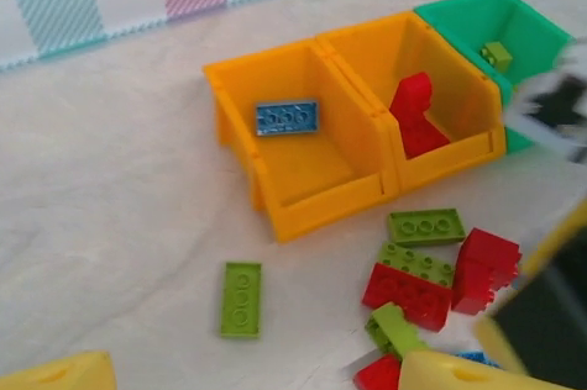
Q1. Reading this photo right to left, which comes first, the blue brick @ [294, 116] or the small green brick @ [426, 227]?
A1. the small green brick

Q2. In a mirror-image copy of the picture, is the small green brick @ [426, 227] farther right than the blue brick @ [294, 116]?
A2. no

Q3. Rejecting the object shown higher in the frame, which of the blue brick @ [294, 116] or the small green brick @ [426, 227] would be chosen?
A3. the small green brick

